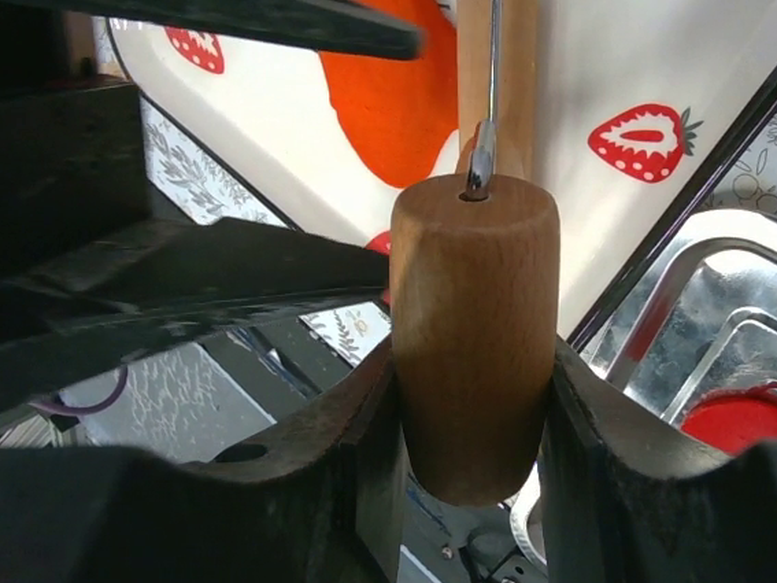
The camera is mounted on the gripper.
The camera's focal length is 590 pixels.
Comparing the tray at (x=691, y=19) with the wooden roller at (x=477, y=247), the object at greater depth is the tray.
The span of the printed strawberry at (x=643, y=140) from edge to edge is 31 millimeters.
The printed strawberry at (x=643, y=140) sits 230 millimeters from the camera.
